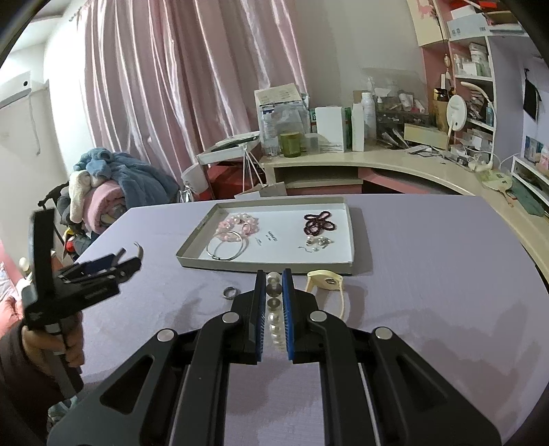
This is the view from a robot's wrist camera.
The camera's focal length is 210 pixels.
Input: in the picture how much farther away the spot at pixel (218, 105) is than the spot at pixel (303, 296)
Round it.
Output: approx. 94cm
Input: Checking: how far is the spot at pixel (313, 341) from my camera right now? Round it.
Output: approx. 7cm
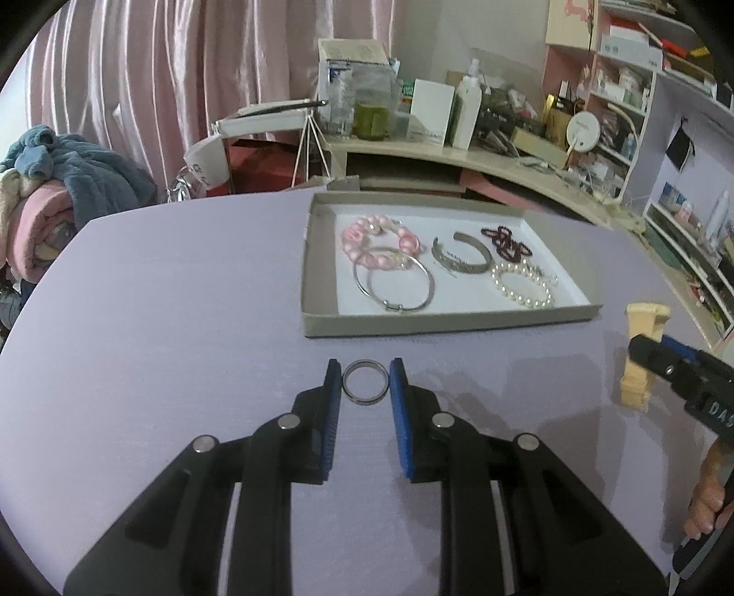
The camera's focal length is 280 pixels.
Input: Checking: how far is the spot at pixel (375, 78) from my camera right now? Round it.
Output: approx. 57cm
